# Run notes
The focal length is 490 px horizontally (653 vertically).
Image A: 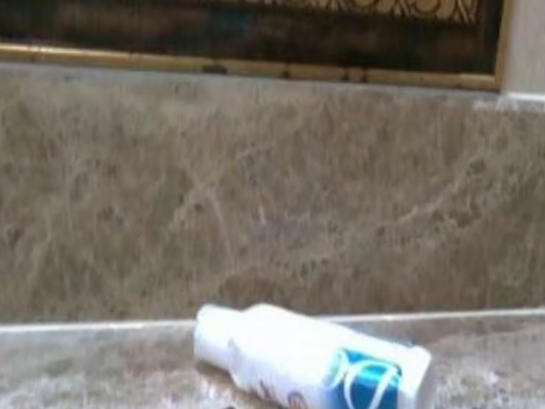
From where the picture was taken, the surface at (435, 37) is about 31cm away.
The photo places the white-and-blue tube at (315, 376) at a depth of 24cm.
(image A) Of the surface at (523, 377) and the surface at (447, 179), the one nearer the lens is the surface at (523, 377).
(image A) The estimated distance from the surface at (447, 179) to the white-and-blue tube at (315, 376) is 16cm.
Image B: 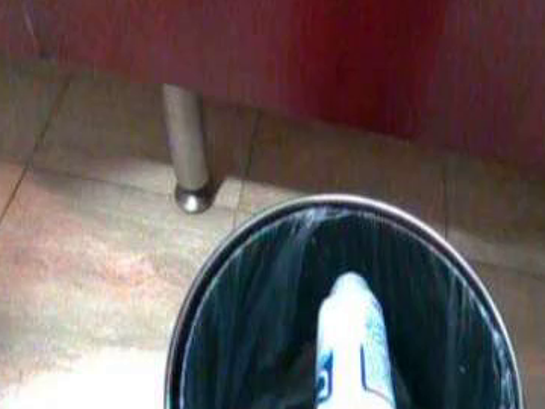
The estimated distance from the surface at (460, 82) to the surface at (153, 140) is 48cm.
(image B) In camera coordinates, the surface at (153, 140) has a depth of 78cm.
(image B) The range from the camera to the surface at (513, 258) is 68cm.
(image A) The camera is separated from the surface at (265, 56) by 31cm.
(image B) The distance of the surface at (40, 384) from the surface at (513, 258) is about 63cm.
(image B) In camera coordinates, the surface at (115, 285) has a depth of 65cm.
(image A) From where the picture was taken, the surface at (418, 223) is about 34cm away.
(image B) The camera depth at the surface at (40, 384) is 59cm.
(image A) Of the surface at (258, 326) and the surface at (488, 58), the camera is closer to the surface at (258, 326).
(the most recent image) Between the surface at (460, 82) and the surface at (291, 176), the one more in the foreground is the surface at (460, 82).
